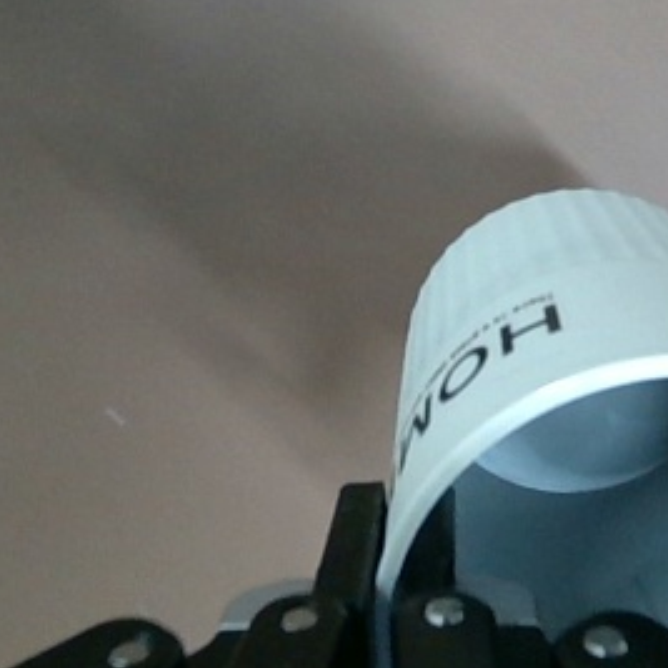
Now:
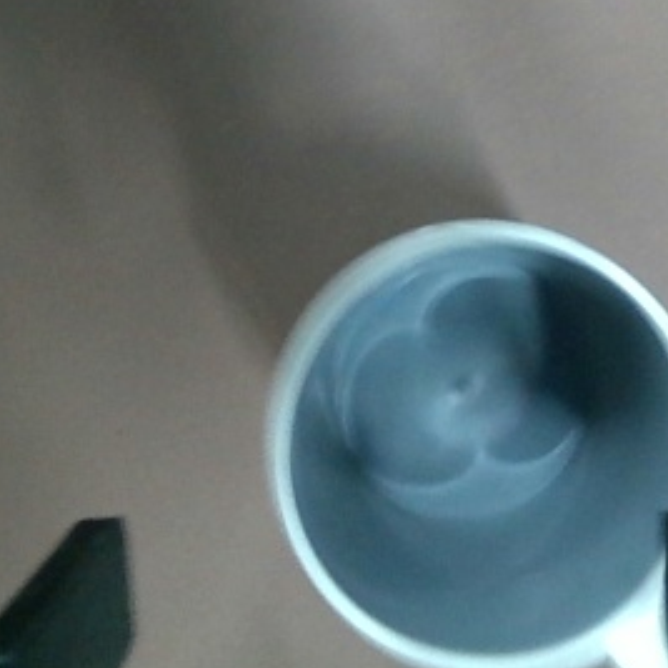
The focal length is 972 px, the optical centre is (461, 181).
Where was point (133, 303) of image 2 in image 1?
out of view
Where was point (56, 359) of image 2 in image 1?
out of view
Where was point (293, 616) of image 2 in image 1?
[96, 325]
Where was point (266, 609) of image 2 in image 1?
[71, 327]
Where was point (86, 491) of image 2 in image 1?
out of view
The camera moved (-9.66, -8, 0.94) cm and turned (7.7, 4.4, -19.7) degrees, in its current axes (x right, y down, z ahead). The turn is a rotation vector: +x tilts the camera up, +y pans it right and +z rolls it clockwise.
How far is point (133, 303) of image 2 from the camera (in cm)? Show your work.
In image 1: out of view, so can't triangulate
Estimated depth ≈ 26.3 cm
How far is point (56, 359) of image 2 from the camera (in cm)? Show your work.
In image 1: out of view, so can't triangulate
Estimated depth ≈ 26.1 cm
